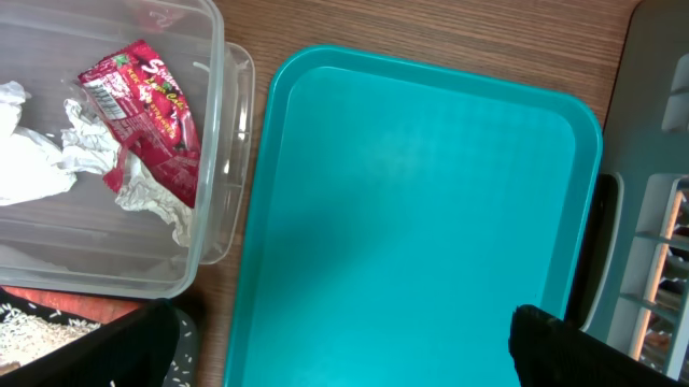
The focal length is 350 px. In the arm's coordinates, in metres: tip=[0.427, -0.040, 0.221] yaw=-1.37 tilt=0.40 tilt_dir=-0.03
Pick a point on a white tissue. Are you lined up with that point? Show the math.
White tissue: pixel (34, 177)
Going straight down, the gripper lands at: (321, 215)
Gap right in the picture ≈ -0.229 m
Gap up in the picture ≈ 0.033 m
Picture right, in the arm's axes = (cos(yaw), sin(yaw)) = (cos(-1.37), sin(-1.37)) = (0.199, -0.980)
Picture up, in the arm's axes = (-sin(yaw), cos(yaw)) = (0.980, 0.199)
Move = gap right × picture right + gap up × picture up = -0.229 × (0.199, -0.980) + 0.033 × (0.980, 0.199) = (-0.013, 0.231) m
Goal = tip + move = (0.427, -0.040) + (-0.013, 0.231) = (0.414, 0.191) m
Distance to move = √((-0.013)² + 0.231²) = 0.231 m
Lined up (within 0.02 m)? 0.231 ≥ 0.02, so no
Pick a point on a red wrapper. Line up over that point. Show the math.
Red wrapper: pixel (130, 85)
Going straight down, the gripper lands at: (321, 215)
Gap right in the picture ≈ -0.150 m
Gap up in the picture ≈ 0.107 m
Picture right, in the arm's axes = (cos(yaw), sin(yaw)) = (cos(-1.37), sin(-1.37)) = (0.199, -0.980)
Picture up, in the arm's axes = (-sin(yaw), cos(yaw)) = (0.980, 0.199)
Move = gap right × picture right + gap up × picture up = -0.150 × (0.199, -0.980) + 0.107 × (0.980, 0.199) = (0.075, 0.168) m
Goal = tip + move = (0.427, -0.040) + (0.075, 0.168) = (0.502, 0.128) m
Distance to move = √(0.075² + 0.168²) = 0.184 m
Lined up before moving (within 0.02 m)? 0.184 ≥ 0.02, so no
